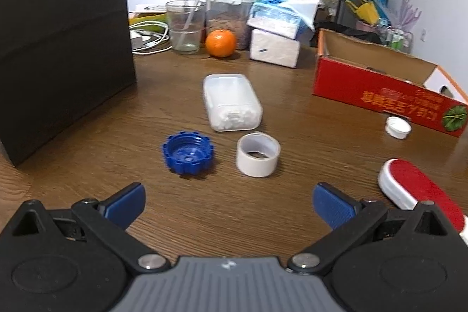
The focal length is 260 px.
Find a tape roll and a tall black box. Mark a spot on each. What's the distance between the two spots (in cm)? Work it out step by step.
Tape roll: pixel (259, 143), depth ≈ 29.7 cm
Tall black box: pixel (38, 3), depth ≈ 21.5 cm
Offset in the image plane ≈ 29.3 cm
Depth offset = 29.7 - 21.5 = 8.2 cm
Total distance = √(offset in the image plane² + depth offset²) = √(29.3² + 8.2²) = 30.4 cm
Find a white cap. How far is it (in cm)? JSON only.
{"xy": [399, 129], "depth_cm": 34.6}
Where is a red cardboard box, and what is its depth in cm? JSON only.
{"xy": [371, 76], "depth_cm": 37.9}
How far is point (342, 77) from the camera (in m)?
0.40
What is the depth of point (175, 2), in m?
0.53
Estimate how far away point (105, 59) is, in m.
0.35
